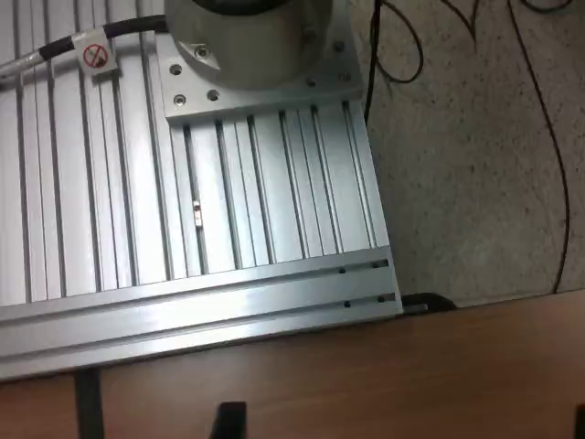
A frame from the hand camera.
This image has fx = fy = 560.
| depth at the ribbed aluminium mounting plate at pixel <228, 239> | 494 millimeters |
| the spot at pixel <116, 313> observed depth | 479 millimeters |
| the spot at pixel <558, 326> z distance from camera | 534 millimeters |
